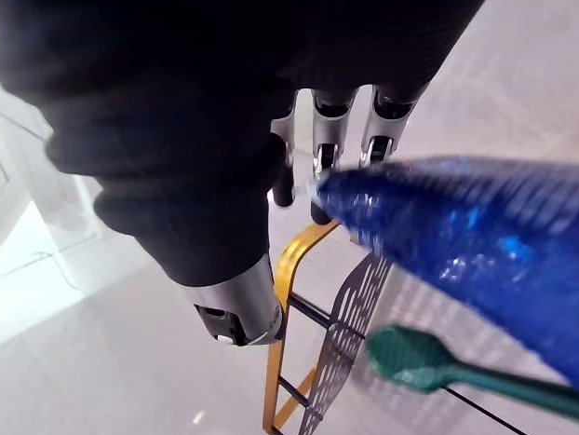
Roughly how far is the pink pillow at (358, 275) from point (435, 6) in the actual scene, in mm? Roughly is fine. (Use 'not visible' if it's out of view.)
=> not visible
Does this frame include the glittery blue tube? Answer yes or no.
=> Yes
